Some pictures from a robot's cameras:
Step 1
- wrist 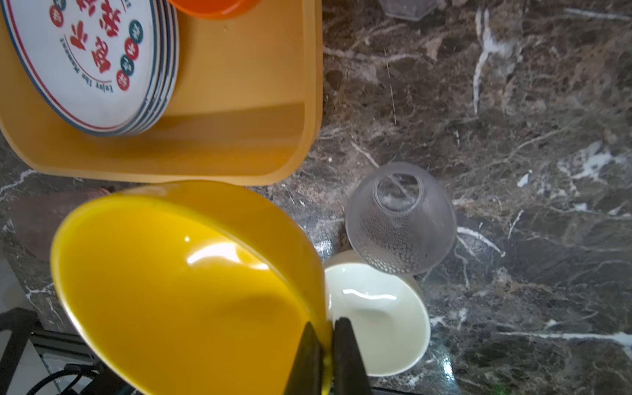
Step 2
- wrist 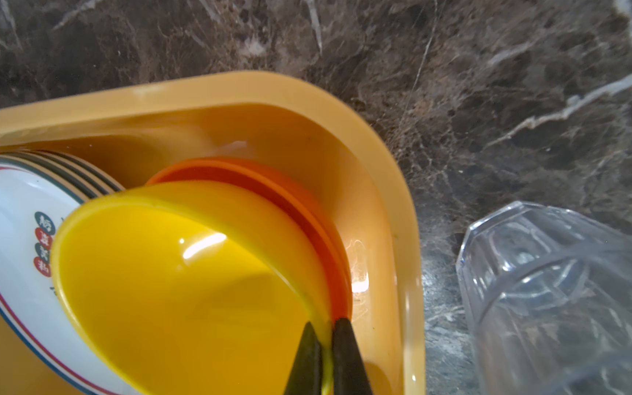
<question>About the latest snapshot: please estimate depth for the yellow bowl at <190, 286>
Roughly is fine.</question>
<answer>14 centimeters</answer>
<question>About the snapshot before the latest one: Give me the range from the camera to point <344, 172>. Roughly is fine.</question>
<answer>25 centimeters</answer>
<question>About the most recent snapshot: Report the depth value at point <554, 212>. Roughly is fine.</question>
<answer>12 centimeters</answer>
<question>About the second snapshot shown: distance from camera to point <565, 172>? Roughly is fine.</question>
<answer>11 centimeters</answer>
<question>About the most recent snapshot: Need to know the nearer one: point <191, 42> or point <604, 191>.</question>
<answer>point <604, 191></answer>
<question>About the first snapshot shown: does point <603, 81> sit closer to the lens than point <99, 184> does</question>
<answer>yes</answer>
